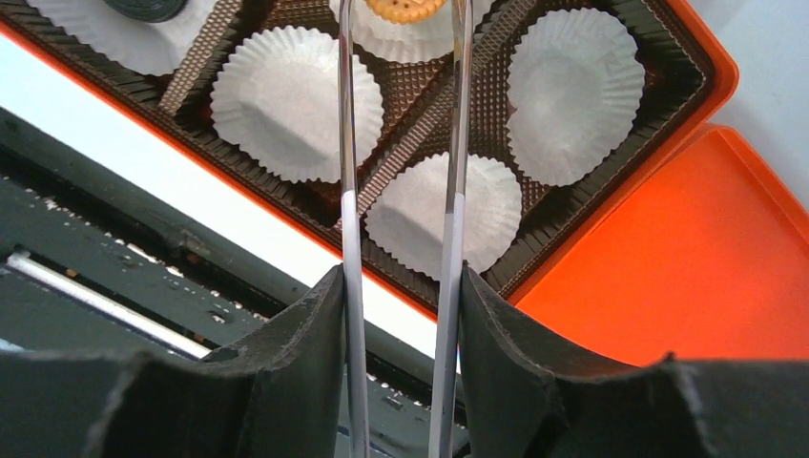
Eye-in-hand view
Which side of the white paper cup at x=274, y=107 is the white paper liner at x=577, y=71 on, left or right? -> right
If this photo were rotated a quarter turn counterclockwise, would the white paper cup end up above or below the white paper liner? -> below
